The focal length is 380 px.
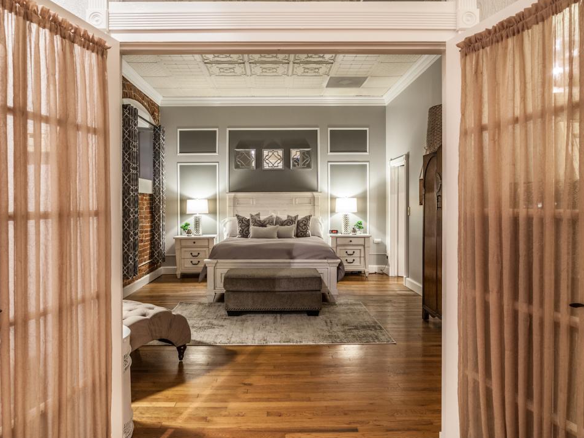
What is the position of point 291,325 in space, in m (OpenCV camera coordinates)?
(-0.01, 1.18, 4.26)

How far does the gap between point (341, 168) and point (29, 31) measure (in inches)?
250

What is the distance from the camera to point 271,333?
4032mm

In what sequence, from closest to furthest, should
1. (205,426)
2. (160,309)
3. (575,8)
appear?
(575,8) < (205,426) < (160,309)

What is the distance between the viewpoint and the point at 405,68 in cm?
584

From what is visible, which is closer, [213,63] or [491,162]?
[491,162]

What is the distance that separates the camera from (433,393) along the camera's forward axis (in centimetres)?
281

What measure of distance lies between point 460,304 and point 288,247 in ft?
12.7

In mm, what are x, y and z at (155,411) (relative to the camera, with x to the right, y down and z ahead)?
(-917, 1284, 2557)

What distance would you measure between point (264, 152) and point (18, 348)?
6311 mm

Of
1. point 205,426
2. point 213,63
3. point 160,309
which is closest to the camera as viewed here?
point 205,426

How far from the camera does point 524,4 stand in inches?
60.2

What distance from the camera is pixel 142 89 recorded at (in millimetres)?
6297

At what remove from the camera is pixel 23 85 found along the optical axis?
4.42 feet

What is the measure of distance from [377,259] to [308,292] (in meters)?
3.07

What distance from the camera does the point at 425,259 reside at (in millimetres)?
4523

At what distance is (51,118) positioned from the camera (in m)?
1.46

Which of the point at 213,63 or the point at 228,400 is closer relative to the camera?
the point at 228,400

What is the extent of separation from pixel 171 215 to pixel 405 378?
17.9ft

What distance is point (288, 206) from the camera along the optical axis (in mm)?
7371

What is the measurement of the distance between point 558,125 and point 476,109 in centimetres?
36

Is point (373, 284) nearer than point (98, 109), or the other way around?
point (98, 109)

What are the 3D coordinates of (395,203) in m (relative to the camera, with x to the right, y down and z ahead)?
(1.87, -0.29, 6.92)
